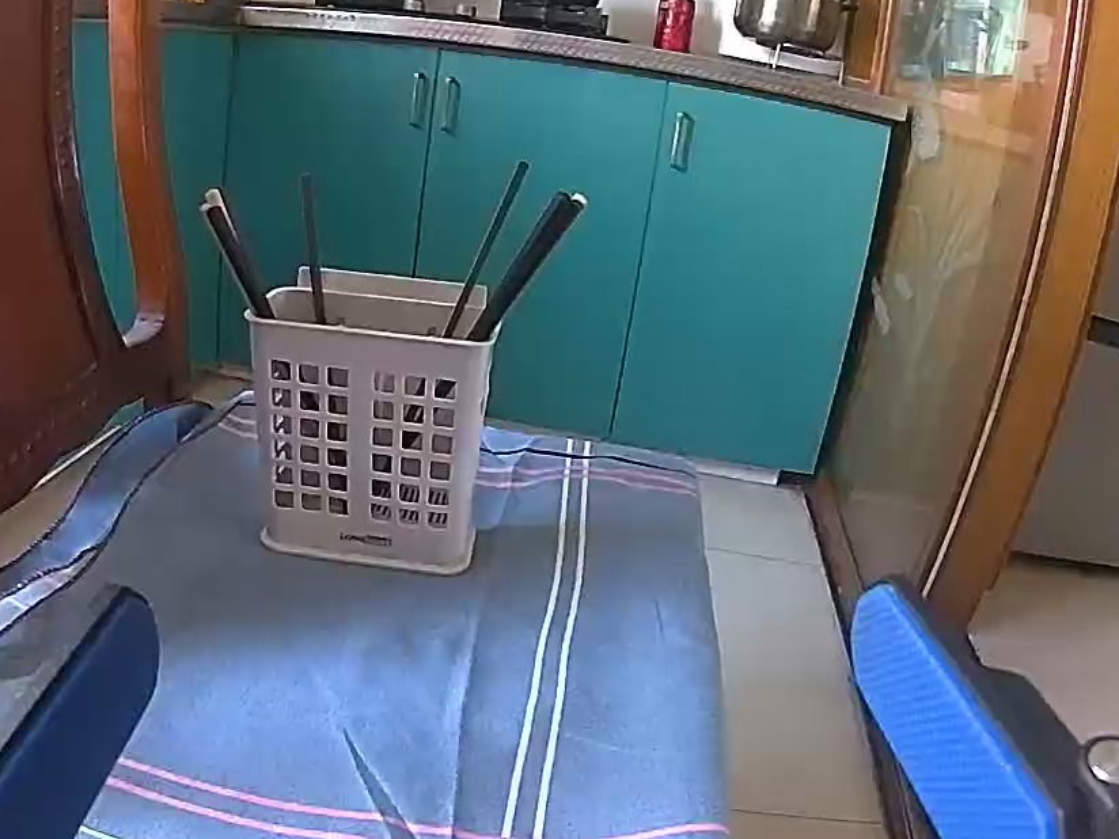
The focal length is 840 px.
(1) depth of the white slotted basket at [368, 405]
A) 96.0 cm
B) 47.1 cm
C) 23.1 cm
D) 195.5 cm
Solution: B
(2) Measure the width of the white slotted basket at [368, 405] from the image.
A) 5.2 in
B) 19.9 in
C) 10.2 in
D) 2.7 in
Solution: A
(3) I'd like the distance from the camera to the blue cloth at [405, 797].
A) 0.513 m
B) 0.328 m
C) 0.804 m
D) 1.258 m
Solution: B
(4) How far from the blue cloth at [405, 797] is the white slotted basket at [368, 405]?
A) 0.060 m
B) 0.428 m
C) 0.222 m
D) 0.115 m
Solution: C
